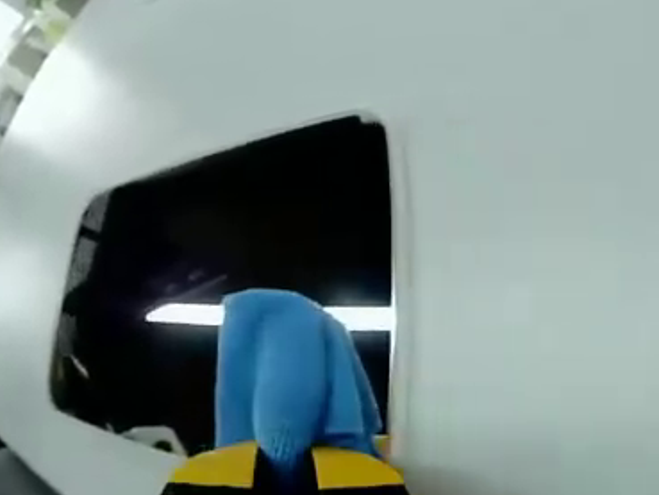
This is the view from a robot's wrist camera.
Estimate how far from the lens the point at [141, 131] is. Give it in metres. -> Roughly 0.260 metres from the viewpoint.
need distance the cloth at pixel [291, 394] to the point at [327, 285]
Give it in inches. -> I get 2.0 inches.
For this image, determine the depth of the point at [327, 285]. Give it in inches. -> It's about 5.8 inches away.
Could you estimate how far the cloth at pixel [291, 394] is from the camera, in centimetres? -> Roughly 10.8 centimetres.
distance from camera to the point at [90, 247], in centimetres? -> Roughly 22.8 centimetres.
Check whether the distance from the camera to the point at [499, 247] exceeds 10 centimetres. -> Yep
